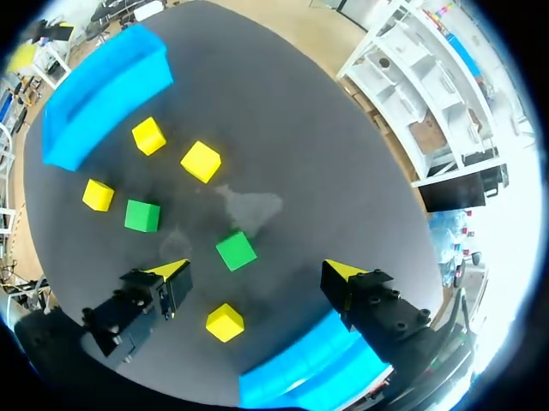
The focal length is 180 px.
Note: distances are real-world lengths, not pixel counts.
point 343,197 to point 280,129 dist: 11.7 centimetres
point 222,220 depth (from camera): 19.3 centimetres
extra camera distance point 343,197 compared to point 230,248: 5.3 centimetres
point 305,347 or point 383,262 farther away: point 383,262
point 354,164 camera range: 22.3 centimetres
point 354,164 distance from point 383,262: 15.1 centimetres
distance camera to point 280,129: 21.5 centimetres
